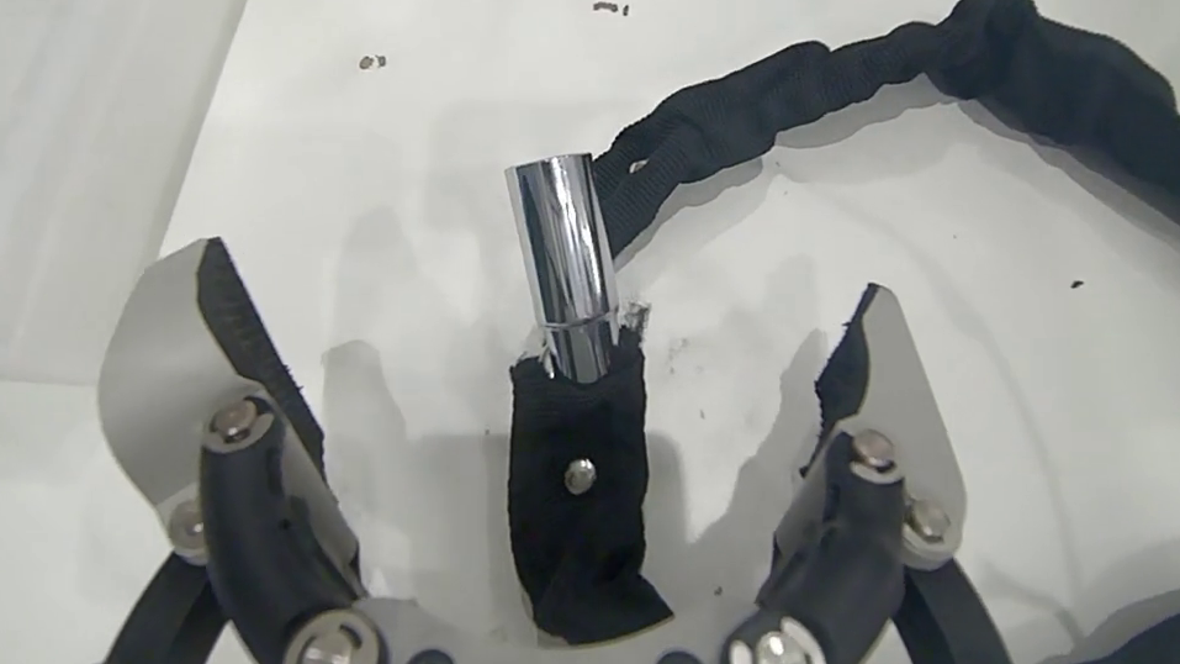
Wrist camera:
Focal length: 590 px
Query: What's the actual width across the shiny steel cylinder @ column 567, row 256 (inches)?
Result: 0.7 in
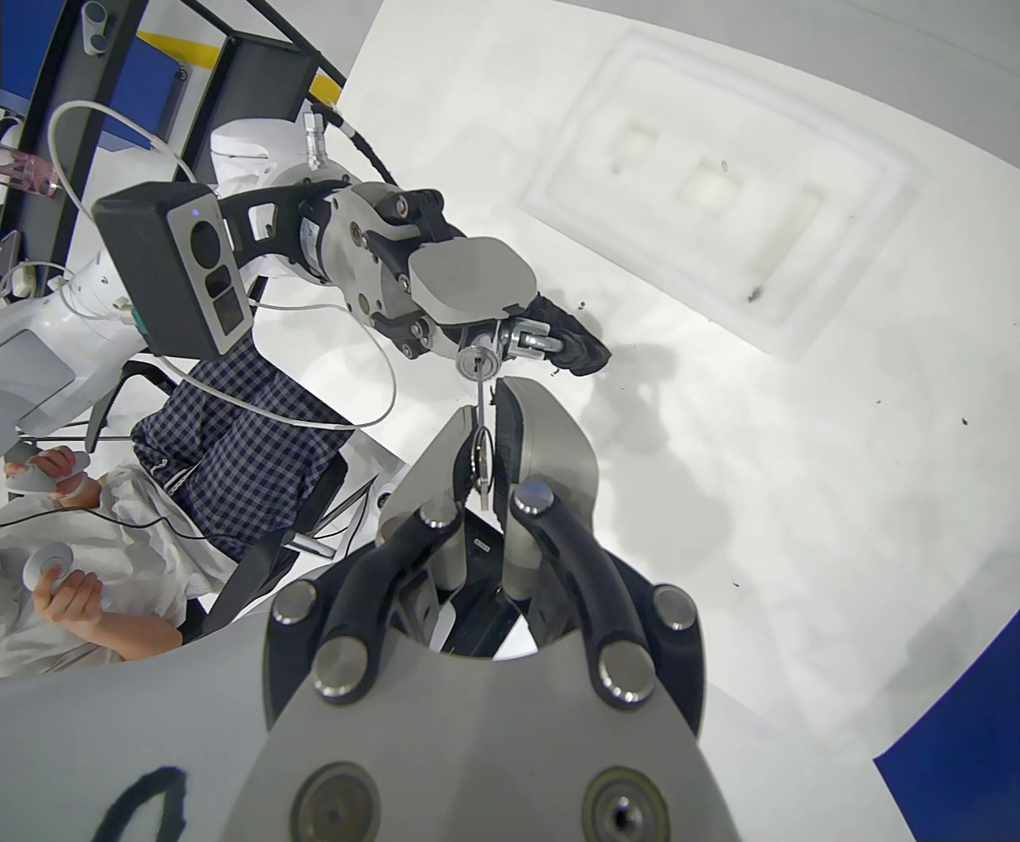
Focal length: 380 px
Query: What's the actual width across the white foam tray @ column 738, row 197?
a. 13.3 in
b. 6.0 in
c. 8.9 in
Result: c.
